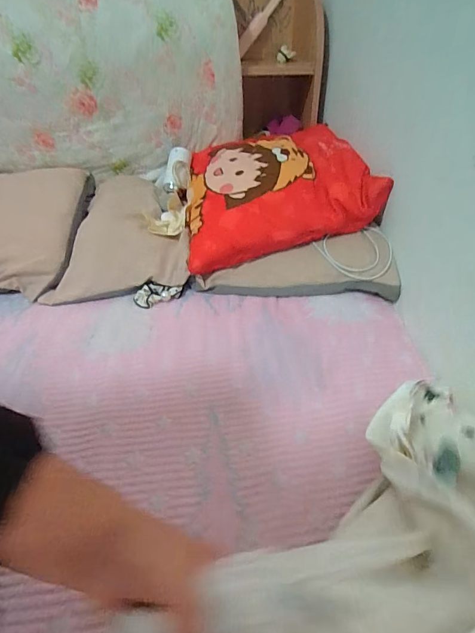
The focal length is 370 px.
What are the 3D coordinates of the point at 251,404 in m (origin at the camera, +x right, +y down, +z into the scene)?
(0.020, 0.115, 0.505)

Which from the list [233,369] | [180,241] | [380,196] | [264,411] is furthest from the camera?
[180,241]

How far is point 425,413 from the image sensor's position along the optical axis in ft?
1.550

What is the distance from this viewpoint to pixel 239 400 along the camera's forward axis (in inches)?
20.14

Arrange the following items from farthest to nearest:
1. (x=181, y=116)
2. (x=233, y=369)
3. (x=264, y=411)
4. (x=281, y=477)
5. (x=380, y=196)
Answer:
(x=181, y=116) → (x=380, y=196) → (x=233, y=369) → (x=264, y=411) → (x=281, y=477)

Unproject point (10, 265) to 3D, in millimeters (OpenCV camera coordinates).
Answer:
(-410, -95, 693)

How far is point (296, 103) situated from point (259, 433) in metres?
0.819

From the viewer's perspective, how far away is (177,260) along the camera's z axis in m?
0.675

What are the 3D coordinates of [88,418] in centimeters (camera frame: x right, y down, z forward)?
(-19.2, 13.0, 50.7)

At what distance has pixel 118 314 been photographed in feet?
2.141

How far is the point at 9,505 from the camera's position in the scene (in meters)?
0.278

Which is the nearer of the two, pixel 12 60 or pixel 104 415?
pixel 104 415

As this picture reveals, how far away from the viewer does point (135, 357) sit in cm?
58.2

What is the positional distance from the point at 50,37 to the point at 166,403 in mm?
745

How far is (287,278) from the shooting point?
0.657 metres

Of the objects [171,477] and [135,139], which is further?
[135,139]

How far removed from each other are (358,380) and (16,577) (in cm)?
41.5

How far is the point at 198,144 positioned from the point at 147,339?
1.727 ft

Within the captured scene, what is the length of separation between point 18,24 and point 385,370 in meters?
0.933

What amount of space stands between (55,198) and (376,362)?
73.4 cm

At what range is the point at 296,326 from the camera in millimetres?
606

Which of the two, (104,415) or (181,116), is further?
(181,116)

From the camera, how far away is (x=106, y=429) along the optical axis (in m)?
0.495
